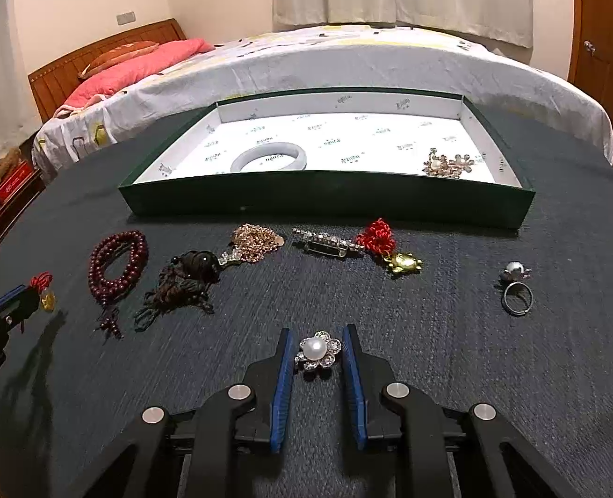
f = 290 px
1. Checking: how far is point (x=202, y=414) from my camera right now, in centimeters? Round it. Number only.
6
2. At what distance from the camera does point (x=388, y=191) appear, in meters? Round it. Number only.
0.17
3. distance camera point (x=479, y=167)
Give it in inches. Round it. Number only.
9
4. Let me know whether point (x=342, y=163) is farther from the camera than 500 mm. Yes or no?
No.
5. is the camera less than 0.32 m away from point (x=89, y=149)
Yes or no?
No.
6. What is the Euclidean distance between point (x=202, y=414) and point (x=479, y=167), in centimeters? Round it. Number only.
27
